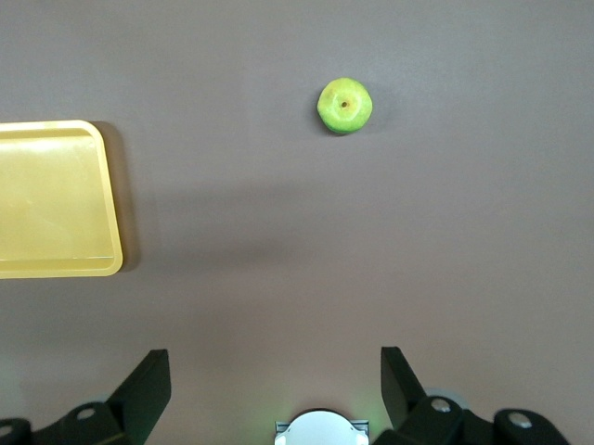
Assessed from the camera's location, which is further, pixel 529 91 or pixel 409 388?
pixel 529 91

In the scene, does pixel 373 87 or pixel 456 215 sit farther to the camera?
pixel 456 215

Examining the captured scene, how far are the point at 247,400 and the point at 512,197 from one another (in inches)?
24.26

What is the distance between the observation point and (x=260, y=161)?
0.594 meters

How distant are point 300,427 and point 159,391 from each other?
2.130 ft

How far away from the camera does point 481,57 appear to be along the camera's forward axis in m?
0.538

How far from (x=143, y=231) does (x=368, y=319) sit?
433 mm

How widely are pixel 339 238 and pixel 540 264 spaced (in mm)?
351

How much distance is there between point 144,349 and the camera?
69.5 cm

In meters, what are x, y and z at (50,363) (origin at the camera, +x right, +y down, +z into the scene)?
(-0.500, 0.282, 0.715)

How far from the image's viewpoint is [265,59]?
55.4 centimetres

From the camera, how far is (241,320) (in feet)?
2.193

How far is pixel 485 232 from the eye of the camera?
0.605m

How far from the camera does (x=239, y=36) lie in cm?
54.7

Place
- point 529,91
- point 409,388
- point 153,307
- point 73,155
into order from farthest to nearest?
1. point 153,307
2. point 73,155
3. point 529,91
4. point 409,388

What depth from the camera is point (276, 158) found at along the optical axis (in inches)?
23.28

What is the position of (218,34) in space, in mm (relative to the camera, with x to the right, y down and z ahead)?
(-124, -291, 547)
